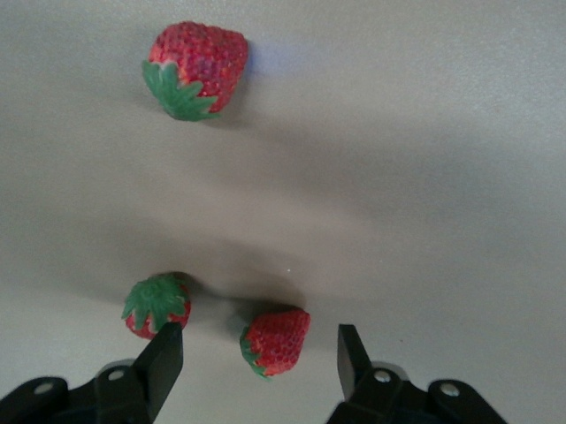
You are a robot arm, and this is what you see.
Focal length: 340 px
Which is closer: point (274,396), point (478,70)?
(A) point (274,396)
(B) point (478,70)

(B)

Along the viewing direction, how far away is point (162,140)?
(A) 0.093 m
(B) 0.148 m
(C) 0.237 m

(B)

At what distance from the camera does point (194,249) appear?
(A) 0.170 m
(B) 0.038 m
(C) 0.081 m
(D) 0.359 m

(A)

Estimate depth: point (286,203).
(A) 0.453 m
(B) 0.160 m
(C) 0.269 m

(B)

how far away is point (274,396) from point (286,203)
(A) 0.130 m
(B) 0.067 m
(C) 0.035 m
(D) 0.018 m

(A)

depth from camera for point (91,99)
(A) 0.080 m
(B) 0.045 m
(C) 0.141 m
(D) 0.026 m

(C)

